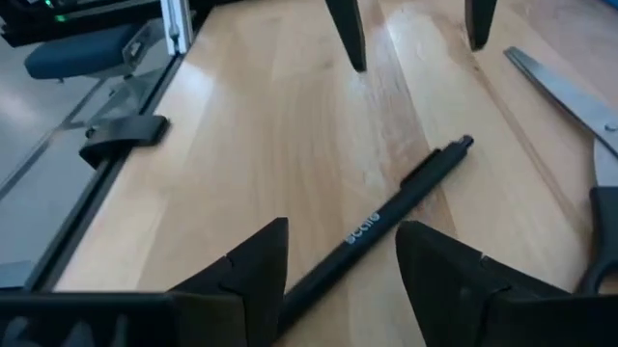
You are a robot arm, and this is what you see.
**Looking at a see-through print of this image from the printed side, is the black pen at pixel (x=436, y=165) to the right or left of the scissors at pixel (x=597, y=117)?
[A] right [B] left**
[B]

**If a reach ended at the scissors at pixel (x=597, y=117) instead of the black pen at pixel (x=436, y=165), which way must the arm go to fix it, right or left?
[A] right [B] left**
[B]

